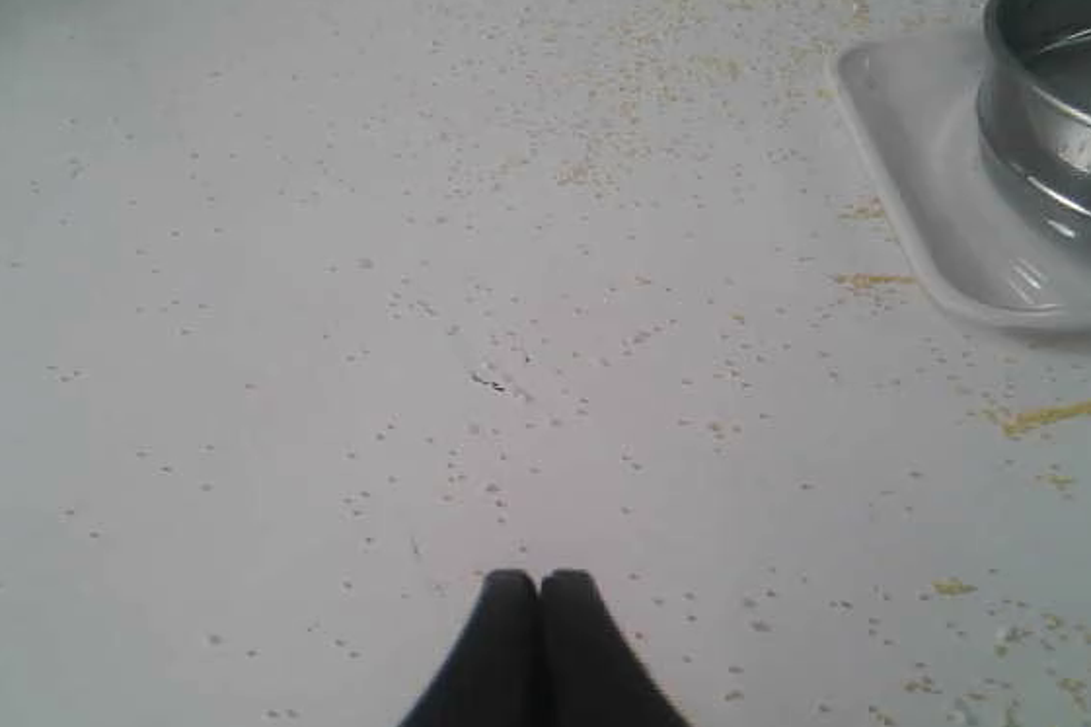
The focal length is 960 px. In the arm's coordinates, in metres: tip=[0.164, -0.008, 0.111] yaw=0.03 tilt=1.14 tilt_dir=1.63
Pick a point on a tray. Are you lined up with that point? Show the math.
Tray: at (916, 195)
Spot straight below the gripper: below the image
Gap right in the image ≈ 0.141 m
Gap up in the image ≈ 0.250 m
Image right, in the arm's axes = (cos(yaw), sin(yaw)) = (cos(0.03), sin(0.03)) = (1.000, 0.030)
Image up, in the arm's axes = (-sin(yaw), cos(yaw)) = (-0.030, 1.000)
Move = gap right · image right + gap up · image up = 0.141 · (1.000, 0.030) + 0.250 · (-0.030, 1.000) = (0.133, 0.254) m
Goal = tip + move = (0.164, -0.008) + (0.133, 0.254) = (0.297, 0.246) m
Length of the move = √(0.133² + 0.254²) = 0.287 m
Lined up (within 0.02 m)? 0.287 ≥ 0.02, so no
